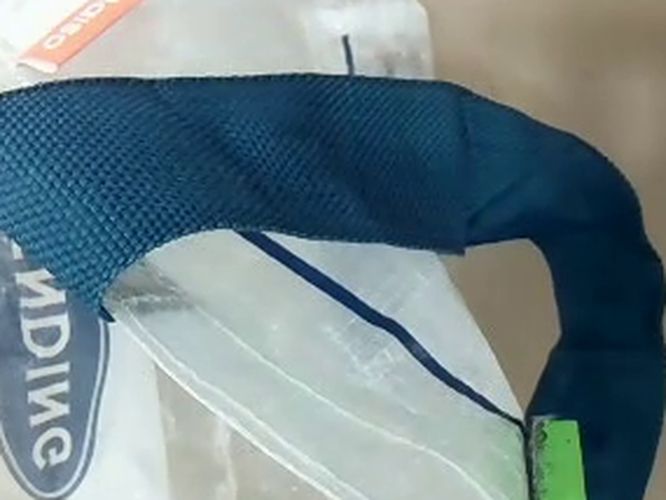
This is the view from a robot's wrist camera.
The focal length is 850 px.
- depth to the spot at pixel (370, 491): 102 millimetres
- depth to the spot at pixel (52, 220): 105 millimetres
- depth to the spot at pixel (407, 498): 103 millimetres
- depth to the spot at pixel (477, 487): 111 millimetres
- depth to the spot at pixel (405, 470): 107 millimetres
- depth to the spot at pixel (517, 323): 272 millimetres
